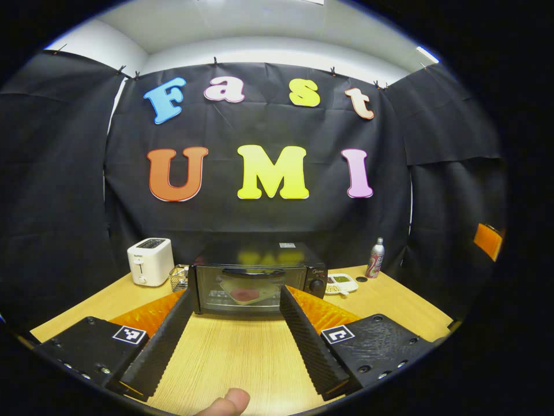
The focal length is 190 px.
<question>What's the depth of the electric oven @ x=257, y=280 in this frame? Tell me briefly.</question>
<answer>I'd say 14.8 inches.</answer>
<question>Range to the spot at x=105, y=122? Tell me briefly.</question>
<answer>Approximately 21.2 inches.</answer>
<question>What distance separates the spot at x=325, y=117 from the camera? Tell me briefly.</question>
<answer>Approximately 36.1 inches.</answer>
